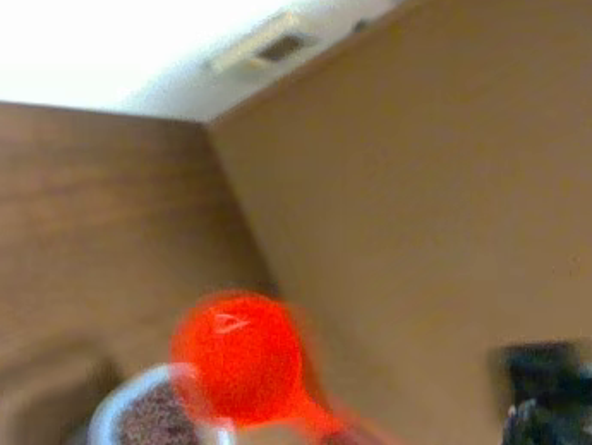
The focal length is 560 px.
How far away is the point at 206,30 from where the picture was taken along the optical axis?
628 mm

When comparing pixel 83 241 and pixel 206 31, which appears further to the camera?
pixel 206 31

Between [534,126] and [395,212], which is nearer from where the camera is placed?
[534,126]

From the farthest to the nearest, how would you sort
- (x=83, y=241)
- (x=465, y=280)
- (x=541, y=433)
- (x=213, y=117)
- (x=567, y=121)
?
1. (x=213, y=117)
2. (x=465, y=280)
3. (x=567, y=121)
4. (x=83, y=241)
5. (x=541, y=433)

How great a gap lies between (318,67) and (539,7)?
31.5 centimetres

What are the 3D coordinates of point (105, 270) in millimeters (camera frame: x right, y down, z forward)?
(-206, 52, 588)

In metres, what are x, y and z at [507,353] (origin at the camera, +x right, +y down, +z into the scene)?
(0.111, 0.069, 0.303)

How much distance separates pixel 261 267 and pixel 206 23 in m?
0.43

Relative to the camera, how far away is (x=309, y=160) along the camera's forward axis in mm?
918

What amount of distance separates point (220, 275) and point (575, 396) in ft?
1.92

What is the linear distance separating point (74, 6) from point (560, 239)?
666 millimetres

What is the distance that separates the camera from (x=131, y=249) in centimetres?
64.2

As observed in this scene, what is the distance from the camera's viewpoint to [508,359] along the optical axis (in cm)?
30.1

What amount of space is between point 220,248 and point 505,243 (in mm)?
410

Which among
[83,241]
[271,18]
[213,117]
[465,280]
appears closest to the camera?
[83,241]

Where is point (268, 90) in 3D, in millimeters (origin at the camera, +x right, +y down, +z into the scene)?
(-47, -219, 926)

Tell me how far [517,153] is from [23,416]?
0.68m

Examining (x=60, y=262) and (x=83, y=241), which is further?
(x=83, y=241)

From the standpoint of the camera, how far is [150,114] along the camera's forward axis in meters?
0.80

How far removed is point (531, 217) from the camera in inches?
31.29

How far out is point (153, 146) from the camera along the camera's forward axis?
78.5 centimetres

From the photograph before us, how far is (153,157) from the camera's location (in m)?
0.77

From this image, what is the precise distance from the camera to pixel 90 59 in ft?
1.84
